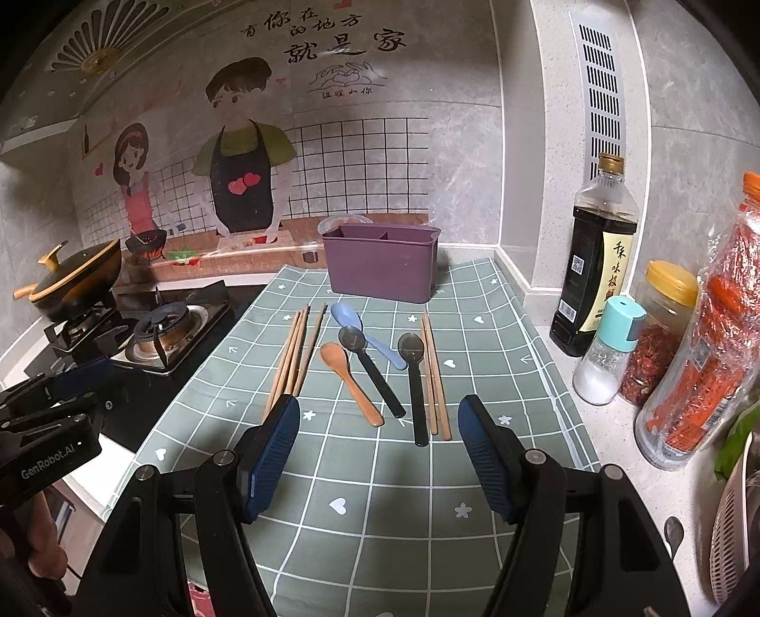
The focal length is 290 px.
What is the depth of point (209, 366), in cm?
34.6
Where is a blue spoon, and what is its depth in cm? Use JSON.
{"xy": [346, 315], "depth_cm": 42.1}
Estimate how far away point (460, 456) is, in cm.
23.2
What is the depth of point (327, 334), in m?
0.41
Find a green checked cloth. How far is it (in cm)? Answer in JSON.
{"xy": [380, 480], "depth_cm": 22.0}
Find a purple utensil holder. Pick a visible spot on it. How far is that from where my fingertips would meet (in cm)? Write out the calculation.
Where the fingertips would meet: pixel (381, 403), depth ≈ 12.9 cm
Purple utensil holder: pixel (383, 264), depth ≈ 45.2 cm
Ahead = object depth − fingertip depth = 45.2 − 12.9 = 32.3 cm
Right of the fingertips ≈ 0.6 cm
Down from the fingertips ≈ -12.9 cm
Straight-line distance = √(ahead² + right² + down²) = √(32.3² + 0.6² + (-12.9)²) = 34.8 cm
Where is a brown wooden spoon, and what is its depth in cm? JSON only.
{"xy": [352, 385], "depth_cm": 31.4}
